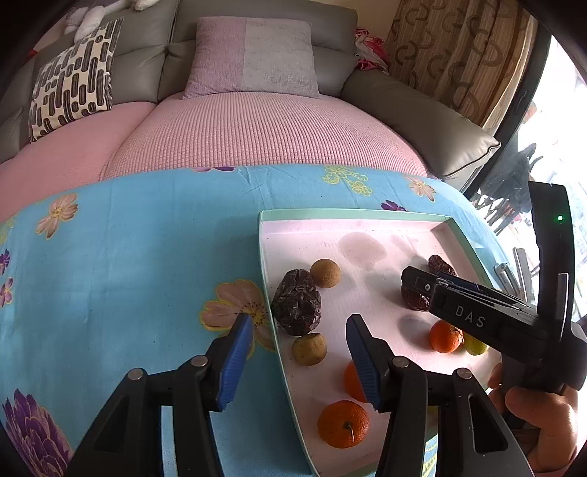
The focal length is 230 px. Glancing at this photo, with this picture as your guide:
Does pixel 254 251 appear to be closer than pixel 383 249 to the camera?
Yes

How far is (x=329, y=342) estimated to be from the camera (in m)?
0.172

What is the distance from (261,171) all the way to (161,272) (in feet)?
0.611

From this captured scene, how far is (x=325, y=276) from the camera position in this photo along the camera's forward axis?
0.185 metres

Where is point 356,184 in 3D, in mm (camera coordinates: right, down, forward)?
(87, -112, 315)

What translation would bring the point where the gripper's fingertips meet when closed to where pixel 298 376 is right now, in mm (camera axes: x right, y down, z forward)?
(1, 53, 22)

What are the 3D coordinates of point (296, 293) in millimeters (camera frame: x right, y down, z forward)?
(-1, 24, 157)

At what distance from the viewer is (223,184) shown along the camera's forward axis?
25.6 centimetres

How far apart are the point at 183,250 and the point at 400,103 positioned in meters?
0.749

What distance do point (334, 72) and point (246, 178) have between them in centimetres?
76.6

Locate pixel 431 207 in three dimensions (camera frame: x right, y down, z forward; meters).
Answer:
(0.236, -0.090, 0.338)

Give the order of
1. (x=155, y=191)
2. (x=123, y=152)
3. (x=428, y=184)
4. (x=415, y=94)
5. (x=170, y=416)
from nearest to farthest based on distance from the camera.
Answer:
1. (x=170, y=416)
2. (x=155, y=191)
3. (x=123, y=152)
4. (x=428, y=184)
5. (x=415, y=94)

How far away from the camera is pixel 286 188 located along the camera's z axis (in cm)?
27.3

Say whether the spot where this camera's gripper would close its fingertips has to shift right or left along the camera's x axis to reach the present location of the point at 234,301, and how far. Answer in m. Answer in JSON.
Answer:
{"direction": "left", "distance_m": 0.052}

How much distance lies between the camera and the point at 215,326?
0.165 meters

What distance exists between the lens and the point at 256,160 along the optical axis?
0.331 metres

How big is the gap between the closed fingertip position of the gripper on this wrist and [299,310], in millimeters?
22

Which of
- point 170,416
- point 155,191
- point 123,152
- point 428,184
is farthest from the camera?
point 428,184

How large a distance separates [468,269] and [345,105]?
0.594 metres

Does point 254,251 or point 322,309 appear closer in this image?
point 322,309

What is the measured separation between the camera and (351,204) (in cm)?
28.2

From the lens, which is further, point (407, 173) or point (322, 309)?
point (407, 173)

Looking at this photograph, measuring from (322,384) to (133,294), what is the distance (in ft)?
0.575

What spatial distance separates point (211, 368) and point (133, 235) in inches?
7.53

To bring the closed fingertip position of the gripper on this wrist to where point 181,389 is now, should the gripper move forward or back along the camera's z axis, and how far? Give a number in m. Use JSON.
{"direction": "back", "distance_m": 0.073}

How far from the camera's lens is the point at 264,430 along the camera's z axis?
0.124 meters

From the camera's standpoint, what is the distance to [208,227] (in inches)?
8.52
